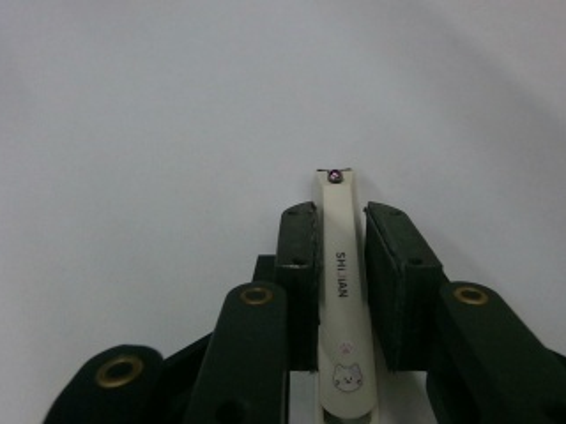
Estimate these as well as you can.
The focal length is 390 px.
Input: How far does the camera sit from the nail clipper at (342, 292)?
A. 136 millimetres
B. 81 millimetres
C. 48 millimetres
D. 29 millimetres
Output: B
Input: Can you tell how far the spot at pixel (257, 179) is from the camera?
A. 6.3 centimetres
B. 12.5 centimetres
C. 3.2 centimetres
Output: B
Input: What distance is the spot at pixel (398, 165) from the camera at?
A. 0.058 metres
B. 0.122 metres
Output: B
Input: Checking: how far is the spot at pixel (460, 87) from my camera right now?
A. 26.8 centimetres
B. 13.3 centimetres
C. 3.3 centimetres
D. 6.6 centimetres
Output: B
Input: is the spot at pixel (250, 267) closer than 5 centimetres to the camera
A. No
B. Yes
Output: A
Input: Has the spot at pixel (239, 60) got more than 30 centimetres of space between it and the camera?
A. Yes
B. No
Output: B
